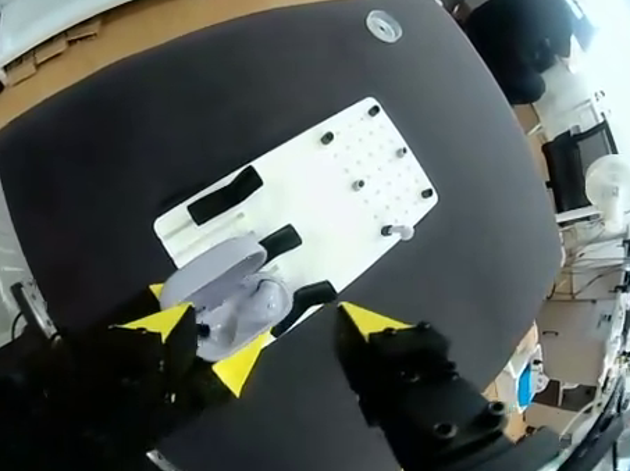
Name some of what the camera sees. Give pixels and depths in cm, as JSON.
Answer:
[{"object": "case", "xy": [220, 291], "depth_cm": 11.4}]

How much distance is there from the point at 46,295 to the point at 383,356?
0.31 metres

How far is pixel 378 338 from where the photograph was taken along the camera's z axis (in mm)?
82

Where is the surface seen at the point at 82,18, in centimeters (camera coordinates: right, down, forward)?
(-98.1, -92.8, 69.8)

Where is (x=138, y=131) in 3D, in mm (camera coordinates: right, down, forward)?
(-177, -104, 245)

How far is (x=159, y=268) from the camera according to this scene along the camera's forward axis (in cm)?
24.5

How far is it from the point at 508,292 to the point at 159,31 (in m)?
1.51

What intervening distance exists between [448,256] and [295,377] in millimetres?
243

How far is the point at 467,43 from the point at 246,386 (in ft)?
2.34

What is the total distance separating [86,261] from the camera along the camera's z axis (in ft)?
0.72

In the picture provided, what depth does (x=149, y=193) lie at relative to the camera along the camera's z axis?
24.7cm

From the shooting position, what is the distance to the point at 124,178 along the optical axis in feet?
0.78

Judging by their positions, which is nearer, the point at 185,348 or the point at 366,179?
the point at 185,348

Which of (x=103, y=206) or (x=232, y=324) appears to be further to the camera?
(x=103, y=206)

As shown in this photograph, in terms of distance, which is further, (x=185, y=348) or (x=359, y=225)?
(x=359, y=225)

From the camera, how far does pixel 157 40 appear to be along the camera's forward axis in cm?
93.4

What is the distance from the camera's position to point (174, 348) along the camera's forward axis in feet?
0.27

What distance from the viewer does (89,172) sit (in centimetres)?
22.5
